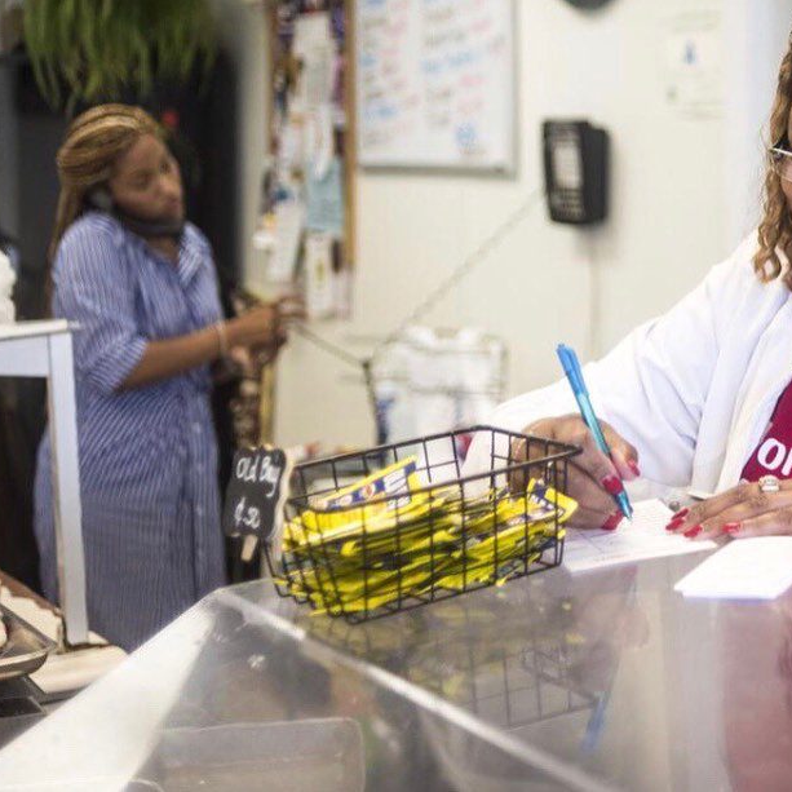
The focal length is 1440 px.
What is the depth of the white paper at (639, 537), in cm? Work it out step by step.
Edge pixels: (564, 568), (710, 540)
Actual size ~ 13.4 cm
Size in the image = sqrt((710 - 564)**2 + (568 - 540)**2) = 149 px
Depth = focal length * actual size / size in the image = 1440 * 13.4 / 149 = 129.5 cm
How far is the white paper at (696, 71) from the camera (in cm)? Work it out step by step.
Edge pixels: (692, 12), (692, 117)
Actual size ~ 24.6 cm
Size in the image = 117 - 12 = 105 px
Depth = focal length * actual size / size in the image = 1440 * 24.6 / 105 = 337.4 cm
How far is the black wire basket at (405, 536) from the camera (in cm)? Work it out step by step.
Edge pixels: (269, 569), (576, 504)
Actual size ~ 24.8 cm
Size in the image = sqrt((576 - 269)**2 + (569 - 504)**2) = 314 px
Depth = focal length * actual size / size in the image = 1440 * 24.8 / 314 = 113.7 cm
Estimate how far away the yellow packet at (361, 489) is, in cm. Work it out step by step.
Edge pixels: (316, 510), (417, 465)
Actual size ~ 9.3 cm
Size in the image = sqrt((417 - 316)**2 + (510 - 465)**2) = 111 px
Depth = focal length * actual size / size in the image = 1440 * 9.3 / 111 = 120.6 cm
